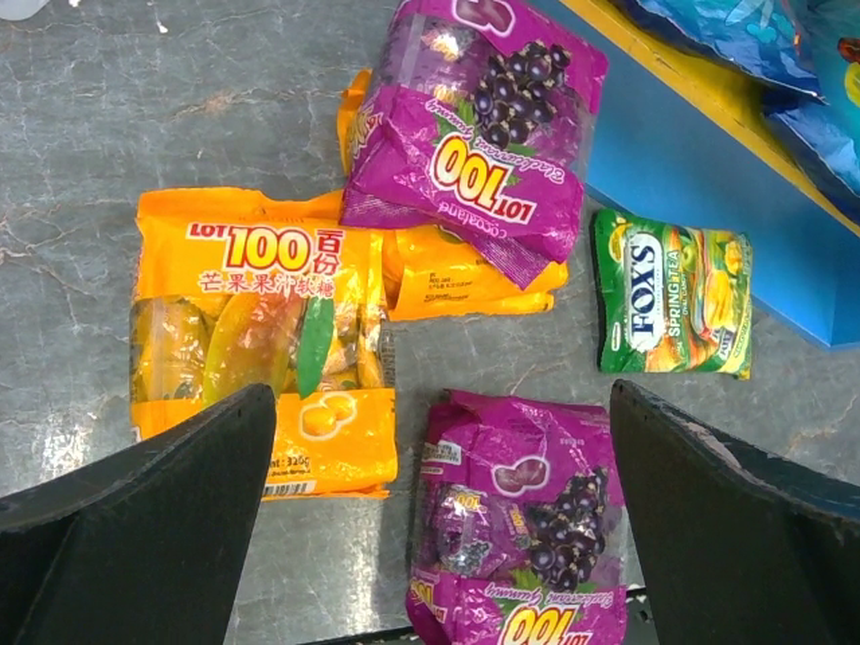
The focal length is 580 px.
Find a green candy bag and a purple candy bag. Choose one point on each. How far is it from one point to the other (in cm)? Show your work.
Green candy bag: pixel (673, 269), depth: about 48.5 cm
Purple candy bag: pixel (483, 94), depth: about 31.7 cm
Difference across the image: about 18.8 cm
Depth difference = 48.5 - 31.7 = 16.8 cm
Straight-line distance = sqrt(difference across the image^2 + depth difference^2) = sqrt(18.8^2 + 16.8^2) = 25.2 cm
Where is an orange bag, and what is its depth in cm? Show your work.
Location: (258, 294)
Edges: (132, 343), (379, 343)
Size in pixels = 379 - 132 = 247 px
Physical size: about 12.7 cm
Distance from the camera = focal length * physical size / size in pixels = 580 * 12.7 / 247 = 29.8 cm
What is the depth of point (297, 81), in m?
0.399
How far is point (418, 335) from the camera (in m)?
0.404
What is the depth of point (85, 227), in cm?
32.7
